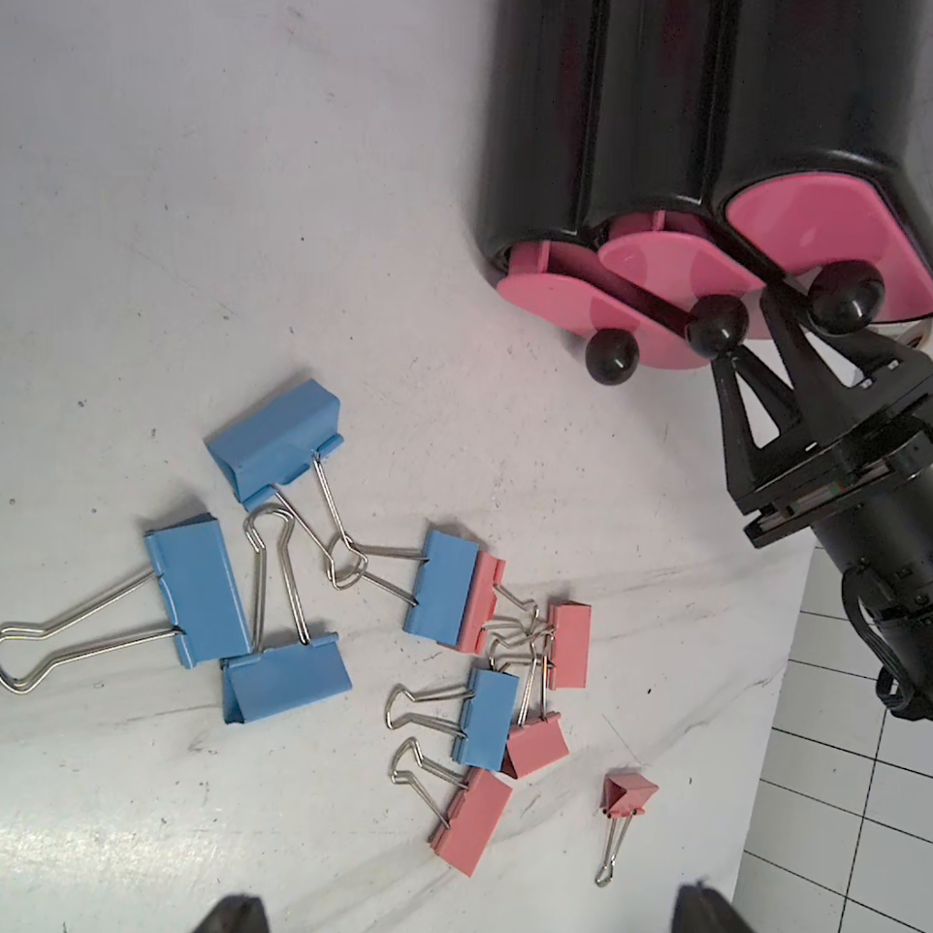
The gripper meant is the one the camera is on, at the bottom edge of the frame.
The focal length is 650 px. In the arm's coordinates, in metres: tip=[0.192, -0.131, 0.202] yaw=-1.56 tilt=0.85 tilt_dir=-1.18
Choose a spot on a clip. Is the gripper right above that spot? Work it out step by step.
Clip: pixel (190, 558)
Spot straight below the gripper: (49, 636)
Offset right in the image ~ 0.044 m
Offset up in the image ~ 0.020 m
Image right, in the arm's axes = (cos(yaw), sin(yaw)) = (cos(-1.56), sin(-1.56)) = (0.011, -1.000)
Image up, in the arm's axes = (-sin(yaw), cos(yaw)) = (1.000, 0.011)
Move = offset right * image right + offset up * image up = 0.044 * (0.011, -1.000) + 0.020 * (1.000, 0.011) = (0.020, -0.044) m
Target = tip + move = (0.192, -0.131) + (0.020, -0.044) = (0.212, -0.175) m
Distance to move = sqrt(0.020**2 + (-0.044)**2) = 0.048 m
Lined up (within 0.02 m)? 0.048 >= 0.02, so no
